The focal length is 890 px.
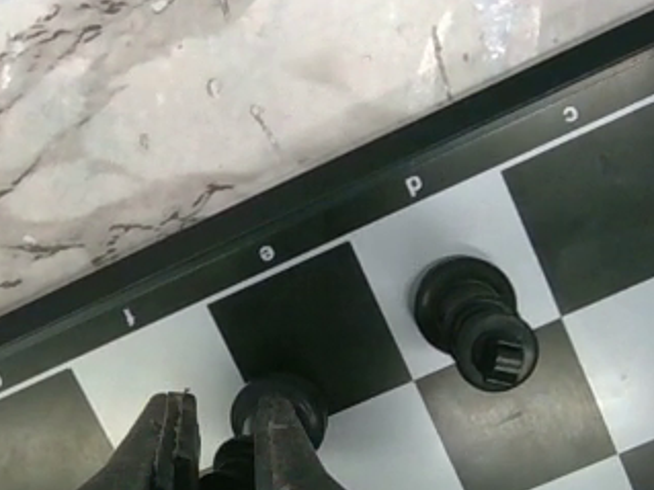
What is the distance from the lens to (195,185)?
0.19 meters

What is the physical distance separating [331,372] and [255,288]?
23 mm

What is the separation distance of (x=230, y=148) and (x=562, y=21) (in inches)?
2.86

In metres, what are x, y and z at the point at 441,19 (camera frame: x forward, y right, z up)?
(0.187, 0.023, 0.046)

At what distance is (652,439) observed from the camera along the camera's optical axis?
18.4cm

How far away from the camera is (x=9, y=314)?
0.591 ft

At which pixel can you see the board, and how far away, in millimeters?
[609,210], 176 millimeters

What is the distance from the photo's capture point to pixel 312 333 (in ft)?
0.59

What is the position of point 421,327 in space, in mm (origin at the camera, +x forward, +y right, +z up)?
(175, 18, -16)

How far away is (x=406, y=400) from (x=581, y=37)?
80 millimetres

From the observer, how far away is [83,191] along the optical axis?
192mm

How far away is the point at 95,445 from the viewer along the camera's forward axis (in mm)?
183

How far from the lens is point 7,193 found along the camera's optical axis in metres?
0.19

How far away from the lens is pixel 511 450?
0.602ft
